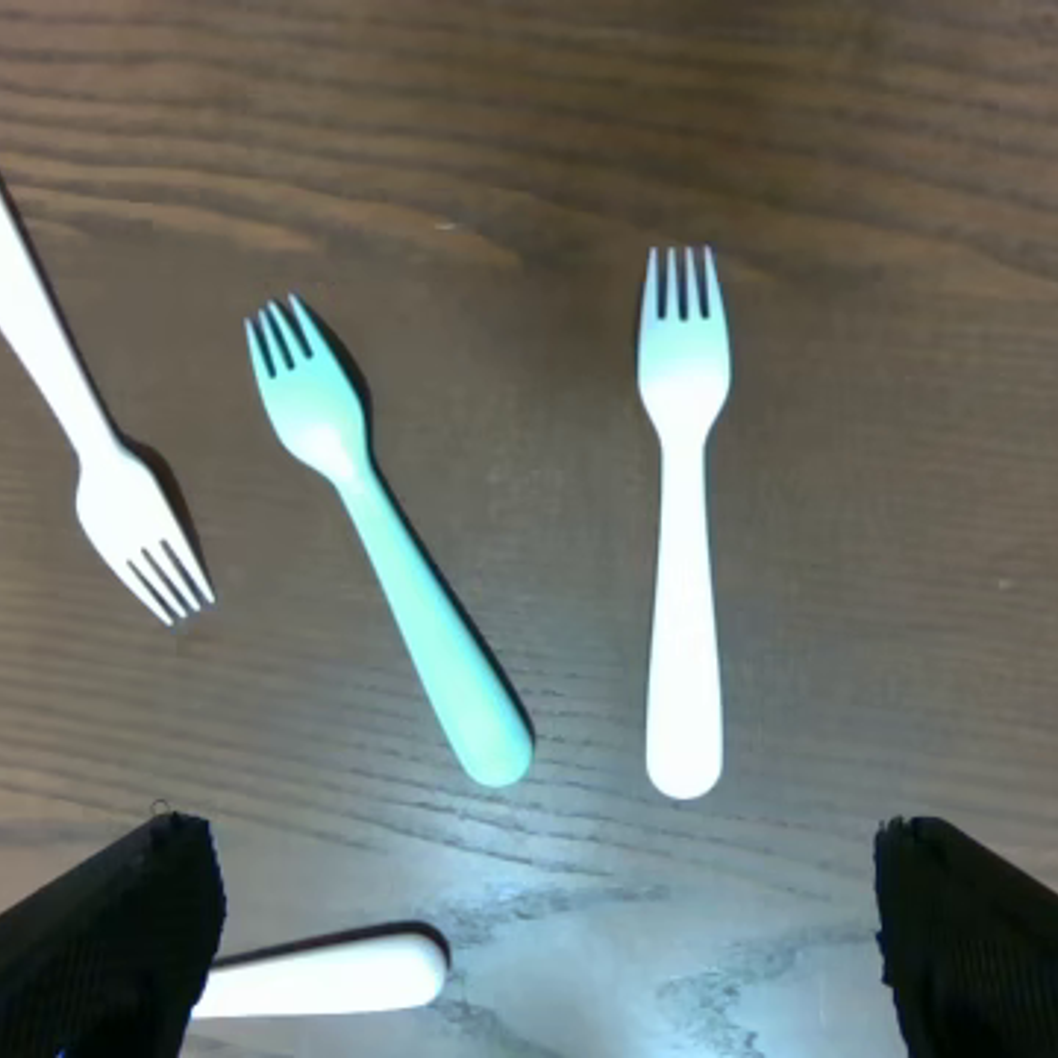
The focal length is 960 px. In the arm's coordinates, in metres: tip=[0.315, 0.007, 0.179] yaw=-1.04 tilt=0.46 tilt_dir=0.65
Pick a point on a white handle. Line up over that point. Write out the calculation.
White handle: at (321, 971)
Where the gripper would land: (571, 642)
Error right in the picture: about -0.075 m
Error up in the picture: about -0.102 m
Picture right, in the arm's axes = (cos(yaw), sin(yaw)) = (cos(-1.04), sin(-1.04)) = (0.506, -0.862)
Picture up, in the arm's axes = (-sin(yaw), cos(yaw)) = (0.862, 0.506)
Move = error right * picture right + error up * picture up = -0.075 * (0.506, -0.862) + (-0.102) * (0.862, 0.506) = (-0.126, 0.013) m
Goal = tip + move = (0.315, 0.007) + (-0.126, 0.013) = (0.189, 0.020) m
Distance to move = sqrt((-0.126)^2 + 0.013^2) = 0.127 m
Lined up to begin with (within 0.02 m)? 0.127 >= 0.02, so no
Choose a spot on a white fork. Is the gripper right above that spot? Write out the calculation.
White fork: at (680, 530)
Where the gripper would land: (571, 642)
Error right in the picture: about 0.031 m
Error up in the picture: about 0.034 m
Picture right, in the arm's axes = (cos(yaw), sin(yaw)) = (cos(-1.04), sin(-1.04)) = (0.506, -0.862)
Picture up, in the arm's axes = (-sin(yaw), cos(yaw)) = (0.862, 0.506)
Move = error right * picture right + error up * picture up = 0.031 * (0.506, -0.862) + 0.034 * (0.862, 0.506) = (0.045, -0.010) m
Goal = tip + move = (0.315, 0.007) + (0.045, -0.010) = (0.360, -0.003) m
Distance to move = sqrt(0.045^2 + (-0.010)^2) = 0.046 m
Lined up (within 0.02 m)? 0.046 >= 0.02, so no
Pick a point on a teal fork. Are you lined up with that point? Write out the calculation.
Teal fork: at (389, 545)
Where the gripper would land: (571, 642)
Error right in the picture: about -0.055 m
Error up in the picture: about 0.028 m
Picture right, in the arm's axes = (cos(yaw), sin(yaw)) = (cos(-1.04), sin(-1.04)) = (0.506, -0.862)
Picture up, in the arm's axes = (-sin(yaw), cos(yaw)) = (0.862, 0.506)
Move = error right * picture right + error up * picture up = -0.055 * (0.506, -0.862) + 0.028 * (0.862, 0.506) = (-0.004, 0.062) m
Goal = tip + move = (0.315, 0.007) + (-0.004, 0.062) = (0.311, 0.069) m
Distance to move = sqrt((-0.004)^2 + 0.062^2) = 0.062 m
Lined up (within 0.02 m)? 0.062 >= 0.02, so no
